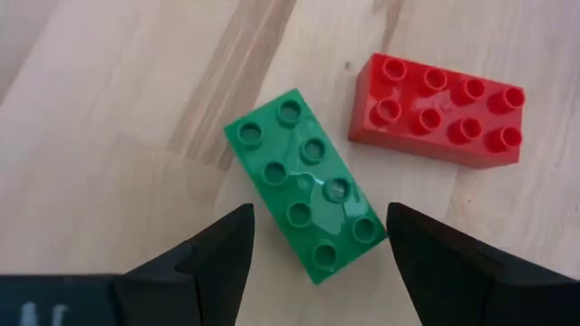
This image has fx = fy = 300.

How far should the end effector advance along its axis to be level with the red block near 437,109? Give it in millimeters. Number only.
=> 16
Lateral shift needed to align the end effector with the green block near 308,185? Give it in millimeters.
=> left 5
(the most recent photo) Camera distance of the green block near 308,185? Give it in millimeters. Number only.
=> 104
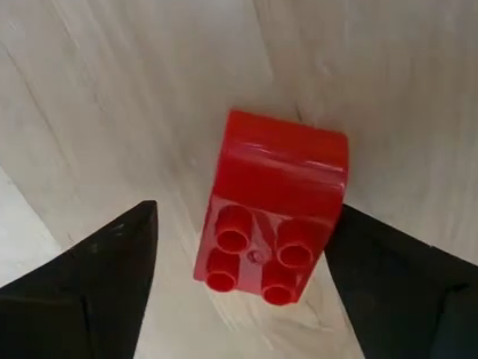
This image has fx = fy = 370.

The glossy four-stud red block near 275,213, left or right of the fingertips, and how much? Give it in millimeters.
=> right 6
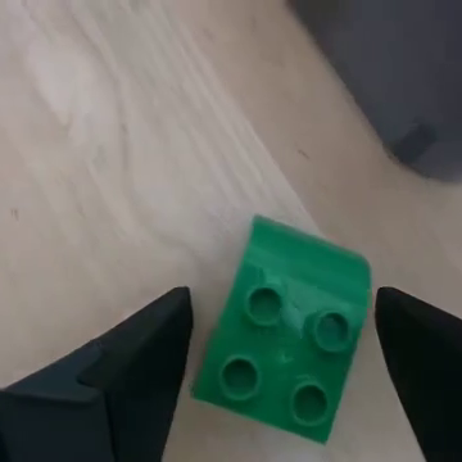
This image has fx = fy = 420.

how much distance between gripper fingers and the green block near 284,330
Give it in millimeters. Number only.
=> 23
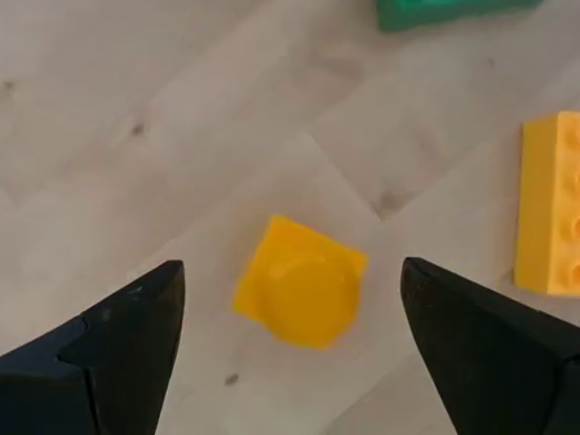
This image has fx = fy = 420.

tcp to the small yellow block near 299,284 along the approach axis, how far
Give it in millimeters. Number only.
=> 11
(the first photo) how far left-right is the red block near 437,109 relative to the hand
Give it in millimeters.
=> right 44
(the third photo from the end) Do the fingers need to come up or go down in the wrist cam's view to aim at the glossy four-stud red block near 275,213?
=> up
